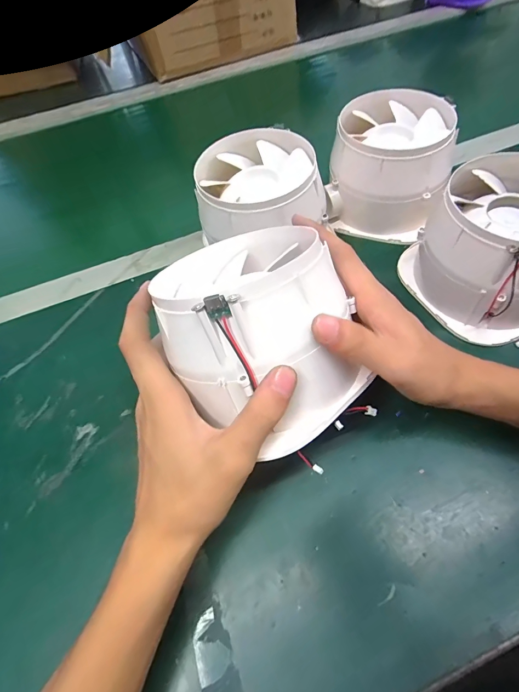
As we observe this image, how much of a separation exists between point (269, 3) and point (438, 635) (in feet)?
2.857

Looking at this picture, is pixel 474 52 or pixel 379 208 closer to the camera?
pixel 379 208

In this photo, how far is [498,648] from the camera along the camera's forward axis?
208 mm

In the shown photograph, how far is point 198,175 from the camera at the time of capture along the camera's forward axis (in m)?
0.344

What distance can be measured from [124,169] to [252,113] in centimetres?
31.2

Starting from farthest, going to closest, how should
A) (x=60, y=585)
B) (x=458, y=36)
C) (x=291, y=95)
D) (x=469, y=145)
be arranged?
(x=458, y=36), (x=291, y=95), (x=469, y=145), (x=60, y=585)

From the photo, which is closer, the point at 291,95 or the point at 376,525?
the point at 376,525

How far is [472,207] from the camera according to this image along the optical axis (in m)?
0.290

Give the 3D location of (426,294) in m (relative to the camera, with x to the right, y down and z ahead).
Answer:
(0.163, -0.051, 0.335)

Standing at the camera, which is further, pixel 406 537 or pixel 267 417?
pixel 406 537

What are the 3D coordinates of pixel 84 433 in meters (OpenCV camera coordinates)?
(-0.145, 0.072, 0.323)

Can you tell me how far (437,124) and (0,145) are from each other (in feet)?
2.641

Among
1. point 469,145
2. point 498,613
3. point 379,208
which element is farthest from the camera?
point 469,145

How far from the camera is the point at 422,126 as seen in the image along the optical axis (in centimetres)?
34.8

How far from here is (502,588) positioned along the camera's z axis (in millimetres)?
219

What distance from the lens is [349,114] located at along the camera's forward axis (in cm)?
36.5

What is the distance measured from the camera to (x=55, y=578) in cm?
27.5

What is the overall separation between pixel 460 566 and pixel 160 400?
0.217 m

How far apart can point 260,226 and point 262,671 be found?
1.017 feet

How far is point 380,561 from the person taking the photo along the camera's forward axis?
243mm

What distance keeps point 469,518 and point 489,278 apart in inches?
6.88

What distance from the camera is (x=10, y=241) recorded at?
38.40 inches

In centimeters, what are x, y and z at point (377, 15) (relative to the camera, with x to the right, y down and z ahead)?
(26.2, -72.9, 74.0)
